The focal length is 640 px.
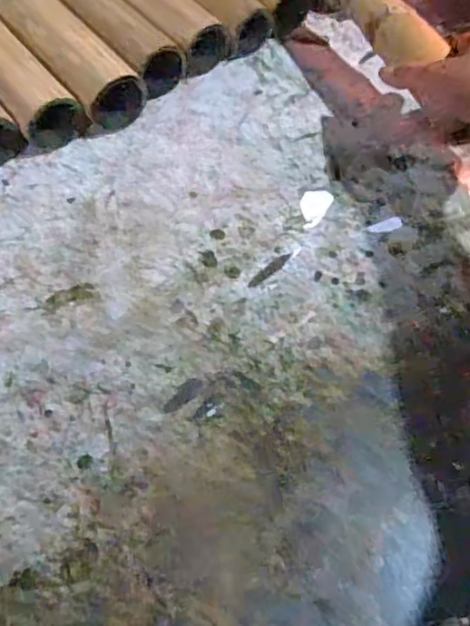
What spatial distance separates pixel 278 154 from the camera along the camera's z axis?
557 mm

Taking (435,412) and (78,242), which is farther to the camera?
(78,242)

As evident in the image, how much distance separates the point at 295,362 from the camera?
1.493 ft

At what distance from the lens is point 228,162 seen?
549 millimetres

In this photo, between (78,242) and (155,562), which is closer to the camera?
(155,562)

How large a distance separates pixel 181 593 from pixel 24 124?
37.3 centimetres

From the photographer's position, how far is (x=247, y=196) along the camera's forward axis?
531 millimetres

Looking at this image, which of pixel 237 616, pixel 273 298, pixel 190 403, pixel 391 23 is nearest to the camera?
pixel 237 616

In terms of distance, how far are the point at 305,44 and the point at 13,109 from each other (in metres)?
0.306

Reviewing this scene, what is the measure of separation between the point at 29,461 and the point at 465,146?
1.460 ft

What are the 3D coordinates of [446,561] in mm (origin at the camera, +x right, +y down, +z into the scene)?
(122, 143, 390)

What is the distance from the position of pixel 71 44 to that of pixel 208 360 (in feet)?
1.025

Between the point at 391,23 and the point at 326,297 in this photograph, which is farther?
the point at 391,23

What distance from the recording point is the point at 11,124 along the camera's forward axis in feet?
1.686

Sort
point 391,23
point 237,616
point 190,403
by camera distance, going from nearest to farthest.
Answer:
point 237,616
point 190,403
point 391,23

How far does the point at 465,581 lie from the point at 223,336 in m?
0.209

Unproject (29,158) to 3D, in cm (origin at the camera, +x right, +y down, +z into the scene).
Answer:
(-18.0, -13.5, 53.9)

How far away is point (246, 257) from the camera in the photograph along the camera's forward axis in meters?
0.499

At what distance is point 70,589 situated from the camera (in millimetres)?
369

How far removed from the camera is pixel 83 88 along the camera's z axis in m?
0.523

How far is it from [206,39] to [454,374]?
14.31 inches

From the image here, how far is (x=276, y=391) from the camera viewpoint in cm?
44.2

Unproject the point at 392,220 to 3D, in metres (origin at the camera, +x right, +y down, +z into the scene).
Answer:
(0.128, -0.076, 0.522)
